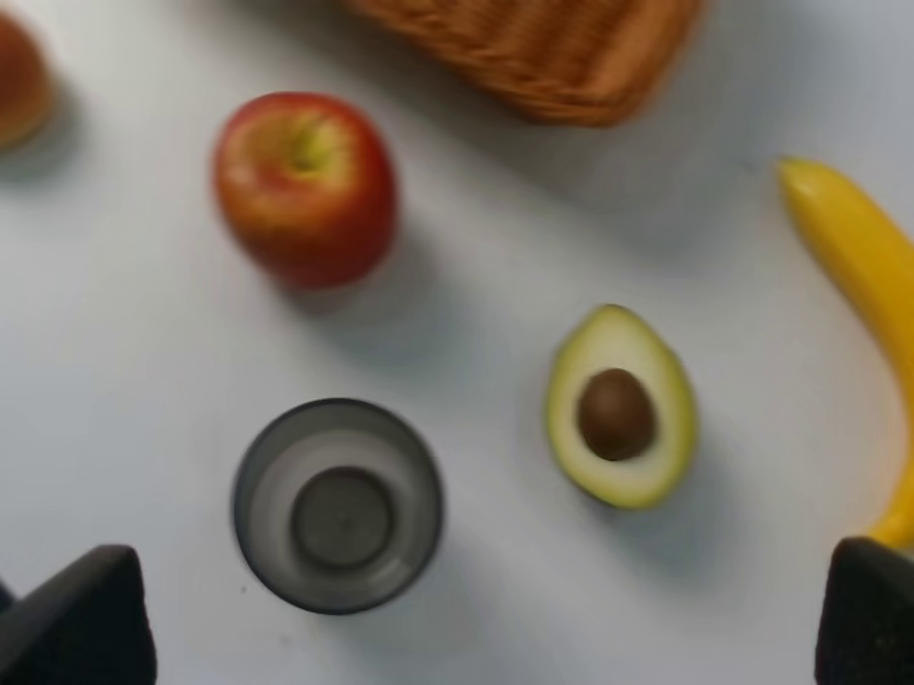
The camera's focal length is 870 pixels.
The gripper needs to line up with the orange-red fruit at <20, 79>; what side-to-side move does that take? 179 mm left
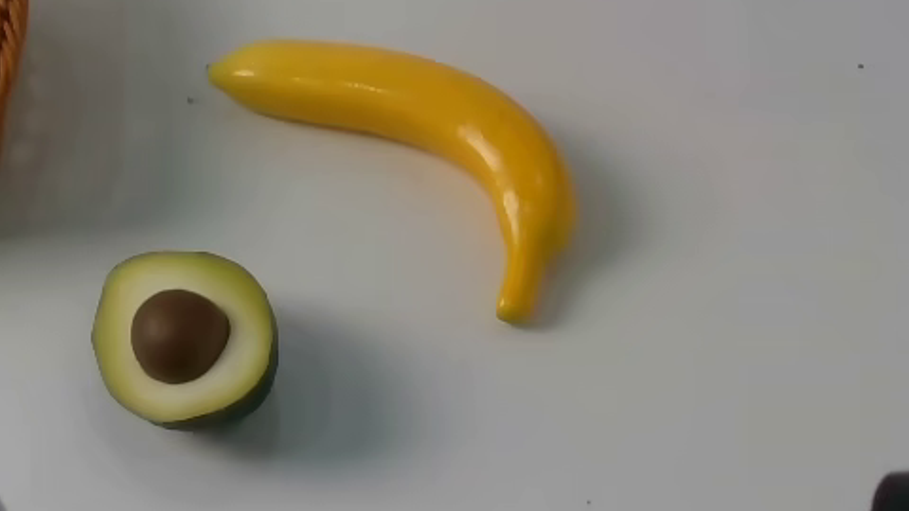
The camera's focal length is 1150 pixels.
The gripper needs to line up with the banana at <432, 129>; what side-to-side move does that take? 32 mm right
